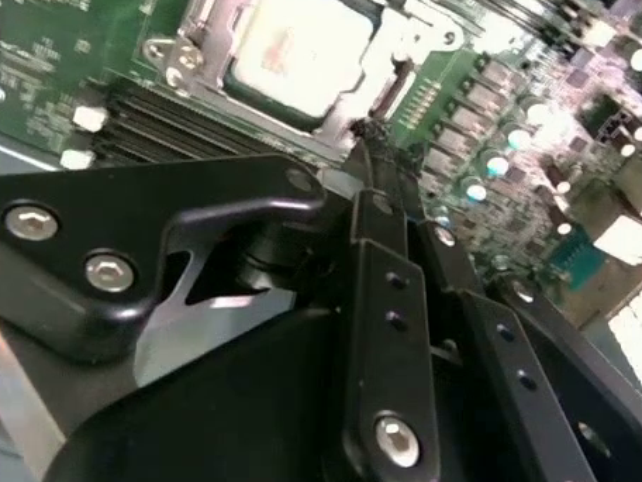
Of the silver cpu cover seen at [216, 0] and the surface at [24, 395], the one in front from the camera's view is the surface at [24, 395].
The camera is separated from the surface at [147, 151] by 229mm.
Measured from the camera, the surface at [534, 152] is 229mm away.
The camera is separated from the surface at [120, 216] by 81mm.
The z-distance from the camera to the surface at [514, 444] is 72mm.
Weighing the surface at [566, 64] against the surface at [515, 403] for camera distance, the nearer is the surface at [515, 403].
